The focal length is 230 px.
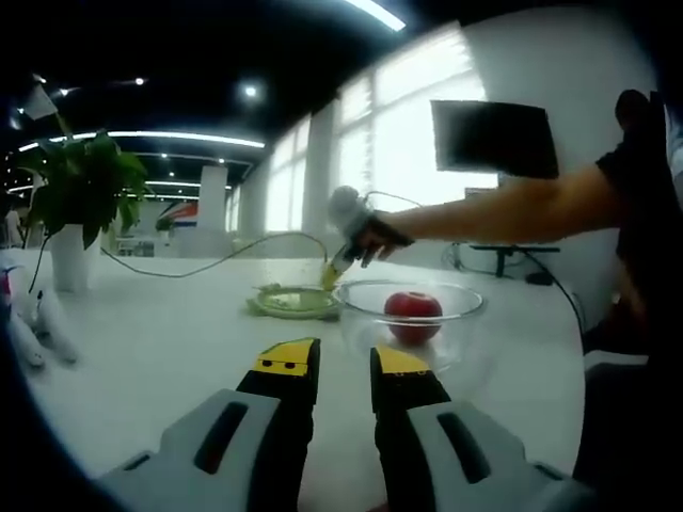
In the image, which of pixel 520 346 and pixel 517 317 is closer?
pixel 520 346

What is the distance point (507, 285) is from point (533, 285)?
102 mm

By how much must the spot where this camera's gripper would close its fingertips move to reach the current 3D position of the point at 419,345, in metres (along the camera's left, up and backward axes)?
(-0.060, -0.029, -0.040)

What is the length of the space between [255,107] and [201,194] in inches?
97.97

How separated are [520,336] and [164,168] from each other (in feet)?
20.586

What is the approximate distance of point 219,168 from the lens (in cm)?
454.2

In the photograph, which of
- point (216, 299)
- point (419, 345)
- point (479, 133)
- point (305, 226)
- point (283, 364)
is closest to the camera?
point (283, 364)

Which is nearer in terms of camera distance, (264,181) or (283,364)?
(283,364)

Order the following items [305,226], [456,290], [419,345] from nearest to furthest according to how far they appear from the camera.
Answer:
[419,345] → [456,290] → [305,226]

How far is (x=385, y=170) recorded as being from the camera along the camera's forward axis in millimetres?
1806

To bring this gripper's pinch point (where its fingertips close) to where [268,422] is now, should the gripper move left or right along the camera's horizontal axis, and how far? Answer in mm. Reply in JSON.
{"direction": "left", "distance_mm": 21}

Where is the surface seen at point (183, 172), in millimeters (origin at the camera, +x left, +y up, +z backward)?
(4222, 1900, -4341)

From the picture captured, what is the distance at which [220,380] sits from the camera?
0.140m

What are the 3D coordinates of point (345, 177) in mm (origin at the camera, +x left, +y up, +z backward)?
(45, 715, -2246)

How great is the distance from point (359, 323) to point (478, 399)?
0.404 feet

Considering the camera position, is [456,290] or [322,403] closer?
[322,403]

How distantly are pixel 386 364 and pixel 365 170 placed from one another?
2064 millimetres

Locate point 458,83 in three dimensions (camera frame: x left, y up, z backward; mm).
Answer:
(-800, 1203, -1192)

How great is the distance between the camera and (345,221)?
1.227 feet

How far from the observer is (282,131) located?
377.9 cm

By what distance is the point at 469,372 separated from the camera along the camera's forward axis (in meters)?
0.166

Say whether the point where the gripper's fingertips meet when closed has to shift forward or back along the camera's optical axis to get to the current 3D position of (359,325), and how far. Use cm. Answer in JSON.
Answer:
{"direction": "forward", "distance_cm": 6.3}

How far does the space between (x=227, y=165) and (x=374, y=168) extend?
444.6cm

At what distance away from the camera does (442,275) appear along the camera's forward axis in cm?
77.9

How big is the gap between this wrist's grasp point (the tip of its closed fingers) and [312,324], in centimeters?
18.8

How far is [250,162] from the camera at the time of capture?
4742 millimetres

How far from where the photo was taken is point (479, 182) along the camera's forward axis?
1.156 meters
